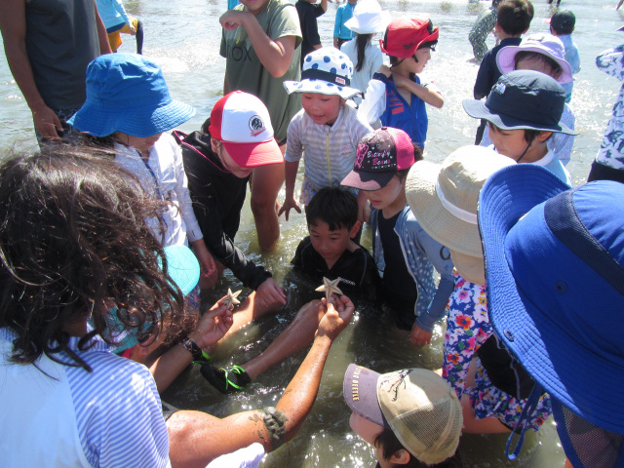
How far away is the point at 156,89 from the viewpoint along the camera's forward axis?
2.05 m

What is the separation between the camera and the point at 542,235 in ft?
3.25

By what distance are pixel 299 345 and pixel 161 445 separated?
153cm

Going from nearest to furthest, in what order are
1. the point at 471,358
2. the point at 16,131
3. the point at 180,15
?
1. the point at 471,358
2. the point at 16,131
3. the point at 180,15

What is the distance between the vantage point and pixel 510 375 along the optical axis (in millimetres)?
1771

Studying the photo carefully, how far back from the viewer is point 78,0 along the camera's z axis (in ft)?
8.73

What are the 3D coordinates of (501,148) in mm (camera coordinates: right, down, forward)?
(971, -437, 2252)

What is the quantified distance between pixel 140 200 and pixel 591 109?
24.8 feet

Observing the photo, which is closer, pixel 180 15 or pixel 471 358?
pixel 471 358

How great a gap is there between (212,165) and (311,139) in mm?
742

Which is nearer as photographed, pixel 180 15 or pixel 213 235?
pixel 213 235

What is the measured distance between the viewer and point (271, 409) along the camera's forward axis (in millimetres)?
1936

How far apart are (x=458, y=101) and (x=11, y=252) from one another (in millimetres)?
7062

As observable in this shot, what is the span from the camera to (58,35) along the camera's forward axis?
2.64m

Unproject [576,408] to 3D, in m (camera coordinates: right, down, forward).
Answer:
(0.55, 0.36, 0.92)

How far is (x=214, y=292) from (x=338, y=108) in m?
1.55

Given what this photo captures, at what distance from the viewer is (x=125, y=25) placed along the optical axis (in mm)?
4434

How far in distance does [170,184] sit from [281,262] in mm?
1403

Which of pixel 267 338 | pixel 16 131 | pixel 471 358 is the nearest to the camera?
pixel 471 358

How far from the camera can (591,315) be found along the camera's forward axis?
913 mm

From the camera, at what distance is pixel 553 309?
982 millimetres

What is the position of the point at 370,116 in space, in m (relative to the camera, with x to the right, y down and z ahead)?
(0.42, -0.86, 3.21)

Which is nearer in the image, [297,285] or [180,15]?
[297,285]
